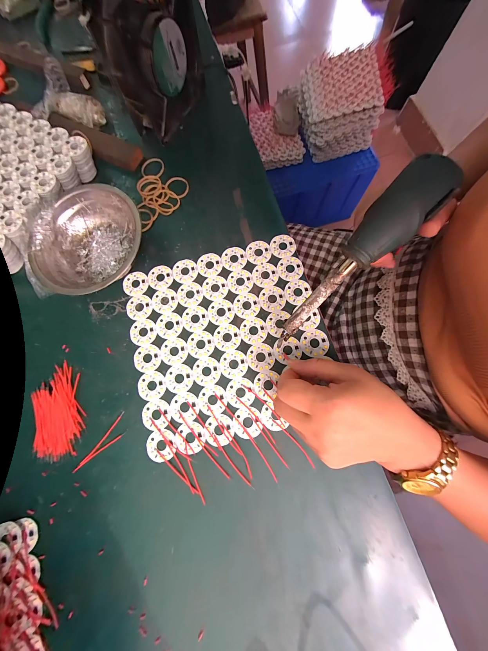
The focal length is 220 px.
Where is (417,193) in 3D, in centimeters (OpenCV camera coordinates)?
(13.0, -9.9, 16.6)

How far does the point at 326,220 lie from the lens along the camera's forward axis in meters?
1.085

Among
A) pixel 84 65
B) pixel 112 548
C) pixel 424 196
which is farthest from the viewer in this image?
pixel 84 65

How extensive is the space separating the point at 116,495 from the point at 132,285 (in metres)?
0.224

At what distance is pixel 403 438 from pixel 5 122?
581 millimetres

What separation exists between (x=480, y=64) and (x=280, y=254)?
1455 mm

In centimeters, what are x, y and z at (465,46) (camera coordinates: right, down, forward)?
(87.3, -110.2, 87.2)

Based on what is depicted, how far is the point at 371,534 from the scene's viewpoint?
0.209 meters

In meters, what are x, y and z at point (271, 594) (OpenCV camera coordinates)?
(0.025, 0.243, 0.200)

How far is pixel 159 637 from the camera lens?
0.196 meters

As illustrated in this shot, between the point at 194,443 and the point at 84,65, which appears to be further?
the point at 84,65

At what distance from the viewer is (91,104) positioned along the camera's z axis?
0.301 metres

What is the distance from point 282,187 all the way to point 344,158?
0.275 m

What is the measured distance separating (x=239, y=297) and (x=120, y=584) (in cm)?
29.9

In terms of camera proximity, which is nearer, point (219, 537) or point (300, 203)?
point (219, 537)

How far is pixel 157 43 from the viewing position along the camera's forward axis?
0.235m

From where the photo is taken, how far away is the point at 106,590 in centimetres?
20.4

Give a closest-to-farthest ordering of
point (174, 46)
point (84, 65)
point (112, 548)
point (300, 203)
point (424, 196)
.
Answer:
point (424, 196)
point (112, 548)
point (174, 46)
point (84, 65)
point (300, 203)

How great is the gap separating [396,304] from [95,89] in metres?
0.551

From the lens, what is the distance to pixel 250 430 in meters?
0.229

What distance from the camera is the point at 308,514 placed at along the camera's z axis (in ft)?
0.690

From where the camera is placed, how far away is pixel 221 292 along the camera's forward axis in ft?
0.858

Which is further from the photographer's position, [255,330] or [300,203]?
[300,203]
